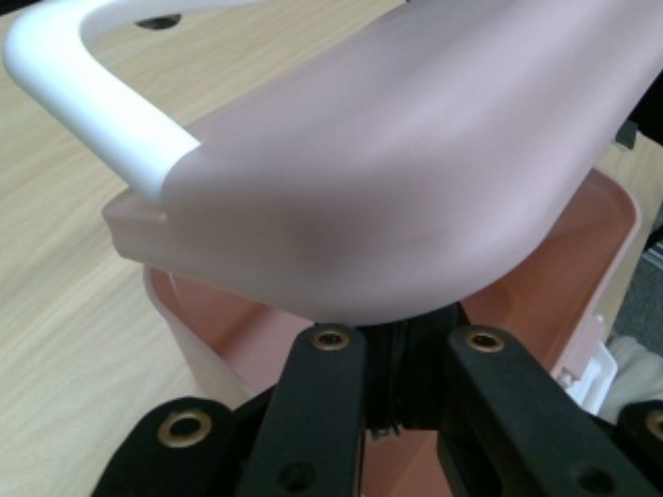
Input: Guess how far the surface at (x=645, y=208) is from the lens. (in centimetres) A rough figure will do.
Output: approx. 42 centimetres
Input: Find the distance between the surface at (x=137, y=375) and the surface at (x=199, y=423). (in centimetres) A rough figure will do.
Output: approx. 24 centimetres
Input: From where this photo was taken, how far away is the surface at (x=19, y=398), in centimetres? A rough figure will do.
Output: approx. 26 centimetres
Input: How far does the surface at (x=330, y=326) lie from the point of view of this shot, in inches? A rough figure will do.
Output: approx. 3 inches
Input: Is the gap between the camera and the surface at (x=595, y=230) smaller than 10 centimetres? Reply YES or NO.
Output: NO
